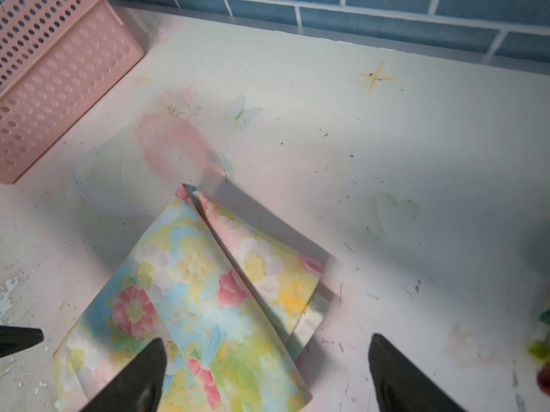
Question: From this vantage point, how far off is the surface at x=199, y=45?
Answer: The surface at x=199, y=45 sits about 342 millimeters away.

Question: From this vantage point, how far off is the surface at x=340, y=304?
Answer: The surface at x=340, y=304 sits about 195 millimeters away.

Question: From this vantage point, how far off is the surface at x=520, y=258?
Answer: The surface at x=520, y=258 sits about 175 millimeters away.

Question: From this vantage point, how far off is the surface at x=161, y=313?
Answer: The surface at x=161, y=313 sits about 195 millimeters away.

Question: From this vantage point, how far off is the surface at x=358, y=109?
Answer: The surface at x=358, y=109 sits about 245 millimeters away.

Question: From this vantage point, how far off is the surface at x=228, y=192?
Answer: The surface at x=228, y=192 sits about 255 millimeters away.

